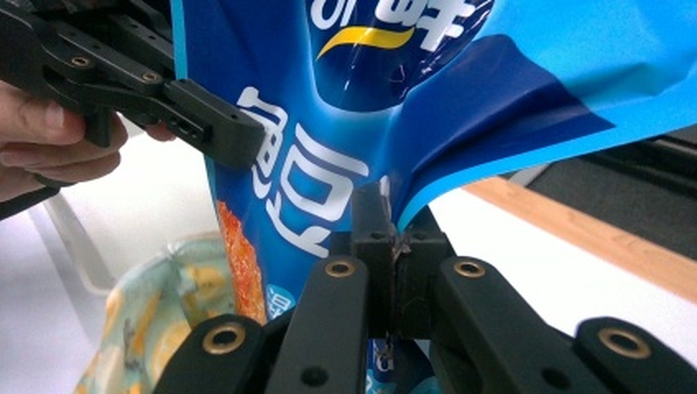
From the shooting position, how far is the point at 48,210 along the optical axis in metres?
0.38

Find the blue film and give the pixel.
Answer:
(375, 137)

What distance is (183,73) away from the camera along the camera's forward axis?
0.15 m

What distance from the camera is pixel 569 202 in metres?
1.38

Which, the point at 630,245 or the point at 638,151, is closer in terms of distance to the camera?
the point at 630,245

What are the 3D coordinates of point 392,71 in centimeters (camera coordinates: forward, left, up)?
(9.9, -1.2, 3.5)

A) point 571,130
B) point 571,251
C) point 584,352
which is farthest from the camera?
point 571,251

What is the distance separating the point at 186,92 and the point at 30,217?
388 millimetres

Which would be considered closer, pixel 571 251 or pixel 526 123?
pixel 526 123

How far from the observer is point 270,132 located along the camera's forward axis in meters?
0.13

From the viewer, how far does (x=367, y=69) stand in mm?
100

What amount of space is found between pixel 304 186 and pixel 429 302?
6.6 centimetres

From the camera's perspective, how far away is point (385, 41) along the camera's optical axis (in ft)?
0.35

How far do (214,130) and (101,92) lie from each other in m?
0.04

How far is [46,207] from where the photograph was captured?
38.7 centimetres

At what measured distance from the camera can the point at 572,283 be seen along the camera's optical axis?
0.32 meters

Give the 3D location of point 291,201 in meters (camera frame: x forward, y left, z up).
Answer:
(0.136, 0.021, -0.002)

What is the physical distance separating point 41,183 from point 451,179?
0.23m
